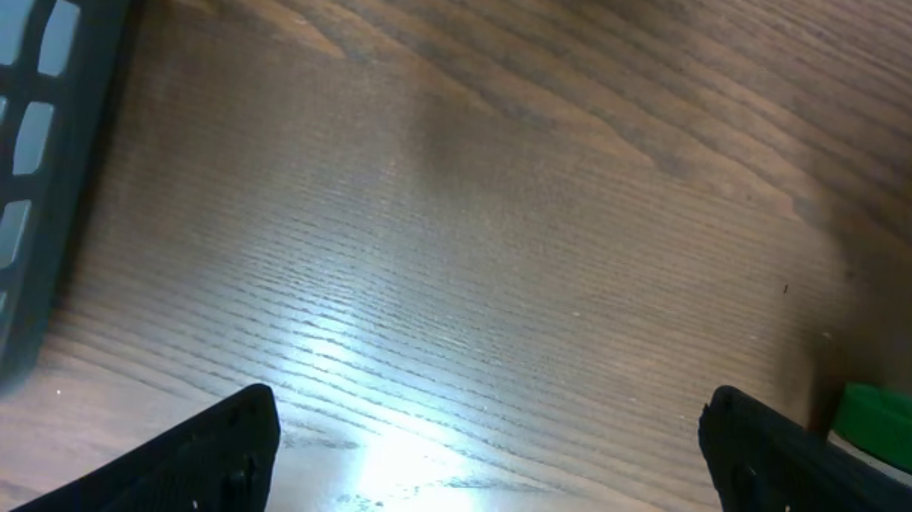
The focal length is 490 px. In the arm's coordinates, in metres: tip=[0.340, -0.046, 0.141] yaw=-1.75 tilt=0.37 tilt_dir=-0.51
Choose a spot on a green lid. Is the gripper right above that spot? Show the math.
Green lid: pixel (908, 431)
Where the gripper would land: (446, 276)
Offset right in the image: about 0.210 m
Offset up in the image: about -0.064 m
Image right, in the arm's axes = (cos(yaw), sin(yaw)) = (cos(-1.75), sin(-1.75)) = (-0.178, -0.984)
Image up, in the arm's axes = (-sin(yaw), cos(yaw)) = (0.984, -0.178)
Move = offset right * image right + offset up * image up = 0.210 * (-0.178, -0.984) + (-0.064) * (0.984, -0.178) = (-0.100, -0.195) m
Target = tip + move = (0.340, -0.046) + (-0.100, -0.195) = (0.240, -0.241) m
Length of the move = sqrt((-0.100)^2 + (-0.195)^2) = 0.219 m
Lined up (within 0.02 m)? 0.219 >= 0.02, so no
